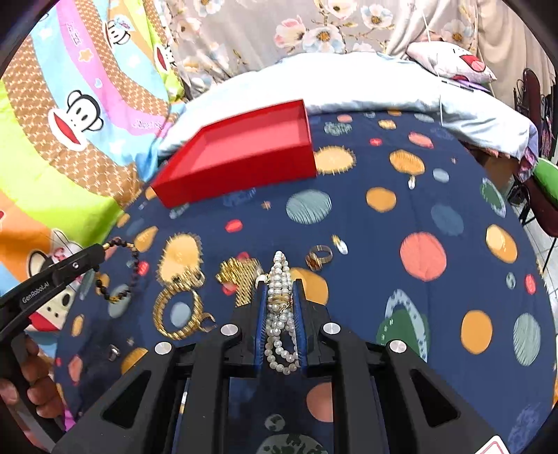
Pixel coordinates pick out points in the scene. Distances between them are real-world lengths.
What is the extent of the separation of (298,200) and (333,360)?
0.641 ft

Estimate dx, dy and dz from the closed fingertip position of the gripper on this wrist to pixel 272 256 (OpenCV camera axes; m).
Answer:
(-0.008, -0.016, 0.074)

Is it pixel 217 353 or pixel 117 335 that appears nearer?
pixel 217 353

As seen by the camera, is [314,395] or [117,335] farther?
[117,335]

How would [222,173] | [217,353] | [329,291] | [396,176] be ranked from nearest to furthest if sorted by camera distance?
[217,353], [329,291], [396,176], [222,173]

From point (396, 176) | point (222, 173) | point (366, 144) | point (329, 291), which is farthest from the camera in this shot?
point (366, 144)

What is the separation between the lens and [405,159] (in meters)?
0.251

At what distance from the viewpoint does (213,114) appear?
20.79 inches

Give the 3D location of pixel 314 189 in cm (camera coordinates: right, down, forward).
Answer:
(4.0, -5.3, 25.0)

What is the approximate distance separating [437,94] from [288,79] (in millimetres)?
542

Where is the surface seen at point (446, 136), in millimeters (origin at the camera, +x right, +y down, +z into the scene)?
(304, -179, 276)

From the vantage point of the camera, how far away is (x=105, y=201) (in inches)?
13.82

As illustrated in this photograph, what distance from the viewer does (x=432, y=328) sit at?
0.119 metres

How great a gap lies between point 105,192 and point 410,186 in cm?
57.6

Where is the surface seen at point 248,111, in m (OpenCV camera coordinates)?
(-0.068, -0.265, 0.408)

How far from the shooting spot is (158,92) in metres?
0.616

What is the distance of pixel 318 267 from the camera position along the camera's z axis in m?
0.183

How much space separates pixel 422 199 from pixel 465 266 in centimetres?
9.0

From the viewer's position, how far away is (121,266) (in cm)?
25.5

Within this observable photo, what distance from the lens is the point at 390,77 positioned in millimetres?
514

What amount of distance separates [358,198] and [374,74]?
69.5cm

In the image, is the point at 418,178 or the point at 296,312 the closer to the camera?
the point at 296,312

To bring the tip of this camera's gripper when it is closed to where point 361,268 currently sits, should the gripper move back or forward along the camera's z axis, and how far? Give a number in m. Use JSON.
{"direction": "forward", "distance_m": 0.042}

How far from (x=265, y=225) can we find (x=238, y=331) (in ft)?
0.535

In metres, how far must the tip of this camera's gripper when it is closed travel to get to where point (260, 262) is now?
0.077

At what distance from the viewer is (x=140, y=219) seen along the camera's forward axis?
1.070 ft

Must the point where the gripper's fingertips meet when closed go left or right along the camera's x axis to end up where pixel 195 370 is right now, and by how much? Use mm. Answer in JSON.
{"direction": "left", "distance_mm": 28}
